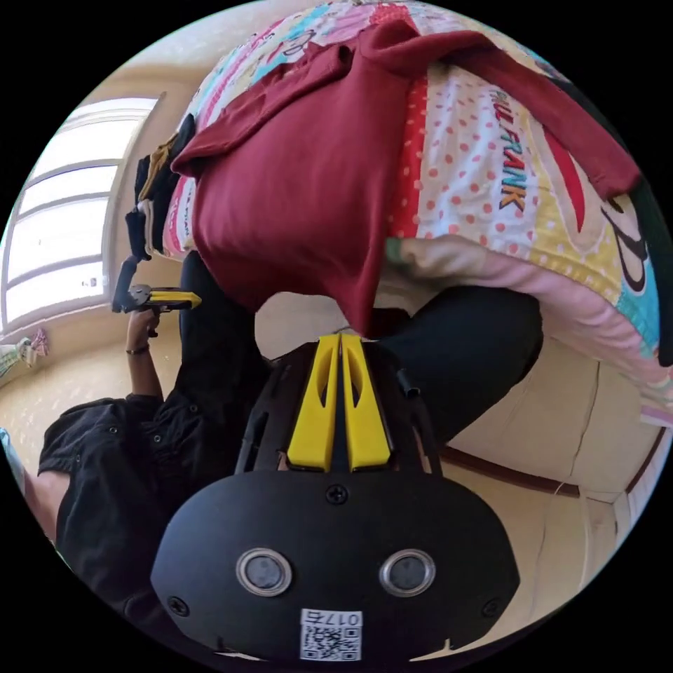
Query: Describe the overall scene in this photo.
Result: A fisheye view shows a person in dark clothing beside a bed with a colourful patterned cover, with a maroon garment spread out on top. A black gripper with yellow jaws fills the foreground, and the person holds a similar device near a bright window. Some dark folded items are piled at the edge of the bed.
Query: Would you say point (346,235) or point (202,362) is farther from the camera?
Result: Point (202,362) is further.
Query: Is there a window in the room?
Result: Yes, there is.
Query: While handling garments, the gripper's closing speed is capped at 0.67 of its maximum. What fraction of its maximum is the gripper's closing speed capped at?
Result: 0.67 of maximum
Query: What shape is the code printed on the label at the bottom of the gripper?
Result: The code is square.
Query: Going by depth from the camera, is point (198,326) the nearer one relative to the shirt at (301,182)? (yes/no)
Result: No
Query: Quick one: depth of point (202,249)? (in millimetres)
Result: Depth: 385 mm.
Query: How far is the shirt at (301,182) away from point (243,501)? (in millimetres)
Result: Approximately 292 mm.
